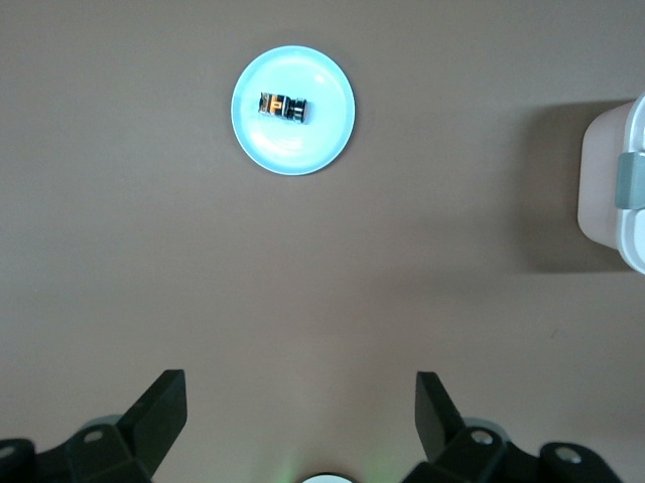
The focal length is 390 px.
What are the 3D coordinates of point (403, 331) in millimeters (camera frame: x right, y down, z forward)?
(130, 143, 652)

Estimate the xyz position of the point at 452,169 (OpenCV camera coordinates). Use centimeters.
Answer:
(19.5, -11.8, 60.1)

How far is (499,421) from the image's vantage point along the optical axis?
67.4cm

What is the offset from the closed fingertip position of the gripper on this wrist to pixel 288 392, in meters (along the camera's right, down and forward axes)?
(-0.054, 0.196, 0.520)

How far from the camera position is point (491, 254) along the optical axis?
62.1 cm

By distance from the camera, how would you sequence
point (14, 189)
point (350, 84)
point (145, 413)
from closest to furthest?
1. point (145, 413)
2. point (350, 84)
3. point (14, 189)

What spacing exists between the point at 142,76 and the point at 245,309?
402mm

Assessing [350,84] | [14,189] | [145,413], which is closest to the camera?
[145,413]

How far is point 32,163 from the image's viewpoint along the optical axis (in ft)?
2.08

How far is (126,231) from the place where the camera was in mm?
646

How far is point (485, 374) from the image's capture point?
0.66 metres

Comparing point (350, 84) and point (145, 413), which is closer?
point (145, 413)

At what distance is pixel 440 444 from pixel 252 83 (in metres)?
0.58

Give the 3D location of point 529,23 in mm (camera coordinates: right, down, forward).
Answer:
(294, -321, 558)

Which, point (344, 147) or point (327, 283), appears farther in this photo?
point (327, 283)

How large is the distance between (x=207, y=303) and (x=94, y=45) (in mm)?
439

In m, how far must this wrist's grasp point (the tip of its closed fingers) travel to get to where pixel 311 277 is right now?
0.48

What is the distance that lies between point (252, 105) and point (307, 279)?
11.25 inches

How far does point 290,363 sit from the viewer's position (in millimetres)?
673

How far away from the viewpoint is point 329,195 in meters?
0.62

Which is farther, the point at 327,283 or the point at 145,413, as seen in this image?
the point at 327,283

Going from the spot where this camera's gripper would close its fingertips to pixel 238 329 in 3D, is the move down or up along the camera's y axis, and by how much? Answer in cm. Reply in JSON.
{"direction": "down", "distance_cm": 8.1}

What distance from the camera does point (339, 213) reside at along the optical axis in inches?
24.51

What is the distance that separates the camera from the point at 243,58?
1.930 ft

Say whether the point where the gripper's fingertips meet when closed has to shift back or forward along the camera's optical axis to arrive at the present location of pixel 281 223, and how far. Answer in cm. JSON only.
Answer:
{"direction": "forward", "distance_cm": 46.6}

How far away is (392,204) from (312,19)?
0.30 m

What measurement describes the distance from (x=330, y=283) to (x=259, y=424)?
0.29 metres
